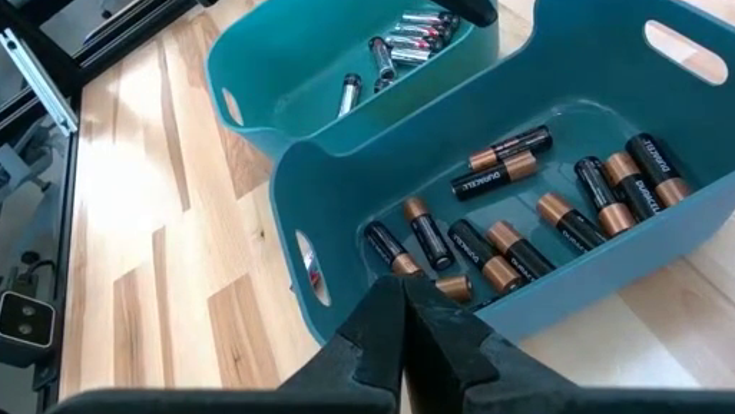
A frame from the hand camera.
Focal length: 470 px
**Question:** Along the approach direction, how far is the teal plastic bin near (586,82) past the fingertips? Roughly is fine.
**Answer:** 19 cm.

**Question:** What is the lateral distance, with direction, from the gripper tips to the dark battery near (580,232)? Roughly is fine.
**Answer:** Right 10 cm.

**Question:** How much do the fingers need to go left or right to get in line with the teal plastic bin near (586,82)? Roughly is fine.
**Answer:** Right 13 cm.

**Question:** How far past the fingertips, in the pointing direction, is the dark battery near (580,232)? Roughly is fine.
**Answer:** 12 cm.

**Question:** To point my fingers straight at the teal plastic bin near (586,82), up or down in my image?
**Answer:** Up.

